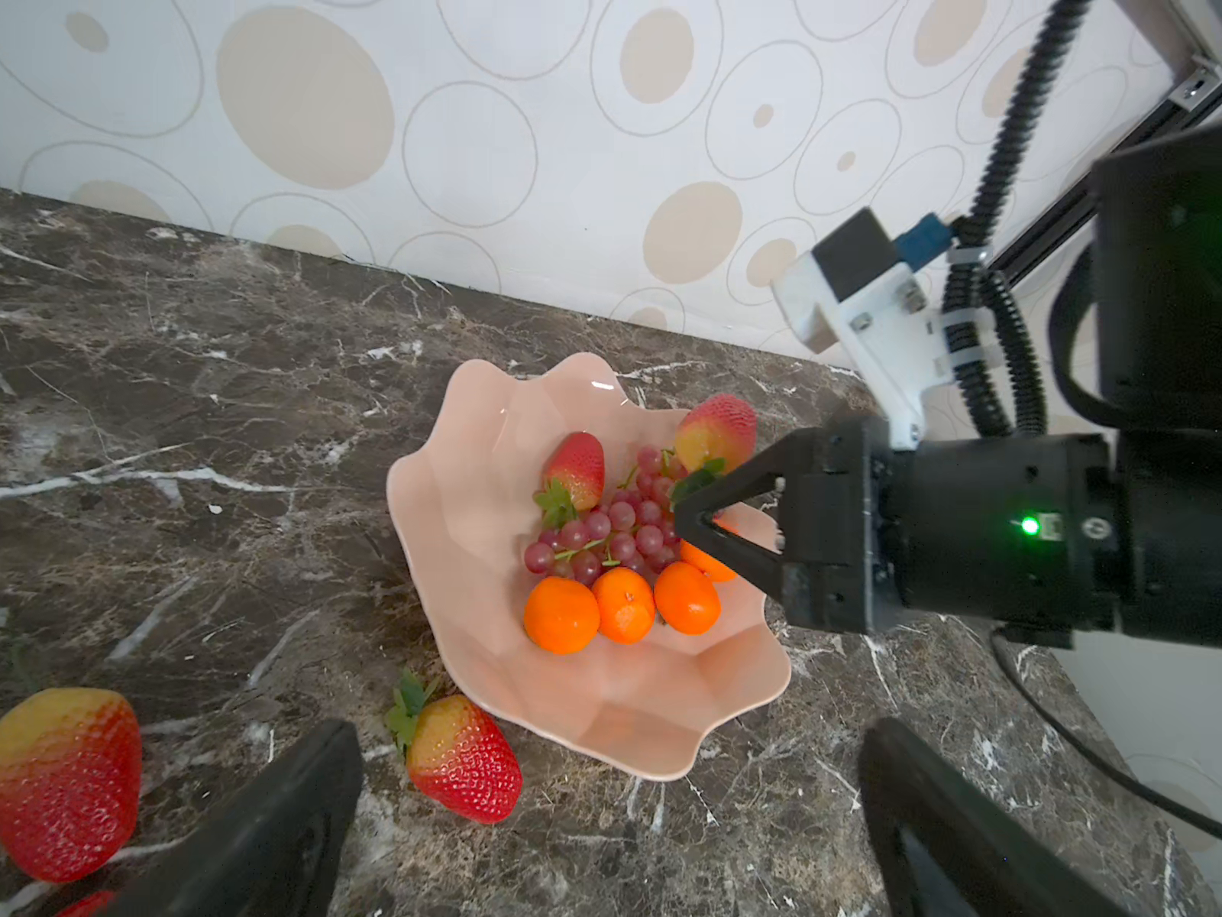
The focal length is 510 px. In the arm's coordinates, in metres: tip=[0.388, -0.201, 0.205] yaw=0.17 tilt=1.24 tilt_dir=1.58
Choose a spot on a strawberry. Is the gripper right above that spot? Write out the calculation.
Strawberry: at (56, 766)
Where the gripper would land: (409, 875)
Error right in the image ≈ -0.129 m
Error up in the image ≈ 0.022 m
Image right, in the arm's axes = (cos(yaw), sin(yaw)) = (cos(0.17), sin(0.17)) = (0.986, 0.169)
Image up, in the arm's axes = (-sin(yaw), cos(yaw)) = (-0.169, 0.986)
Move = error right · image right + error up · image up = -0.129 · (0.986, 0.169) + 0.022 · (-0.169, 0.986) = (-0.131, 0.000) m
Goal = tip + move = (0.388, -0.201) + (-0.131, 0.000) = (0.257, -0.201) m
Length of the move = √((-0.131)² + 0.000²) = 0.131 m
Lined up (within 0.02 m)? 0.131 ≥ 0.02, so no
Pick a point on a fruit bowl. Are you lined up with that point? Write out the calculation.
Fruit bowl: at (632, 704)
Where the gripper would land: (409, 875)
Error right in the image ≈ 0.098 m
Error up in the image ≈ 0.072 m
Image right, in the arm's axes = (cos(yaw), sin(yaw)) = (cos(0.17), sin(0.17)) = (0.986, 0.169)
Image up, in the arm's axes = (-sin(yaw), cos(yaw)) = (-0.169, 0.986)
Move = error right · image right + error up · image up = 0.098 · (0.986, 0.169) + 0.072 · (-0.169, 0.986) = (0.084, 0.088) m
Goal = tip + move = (0.388, -0.201) + (0.084, 0.088) = (0.472, -0.113) m
Length of the move = √(0.084² + 0.088²) = 0.122 m
Lined up (within 0.02 m)? 0.122 ≥ 0.02, so no
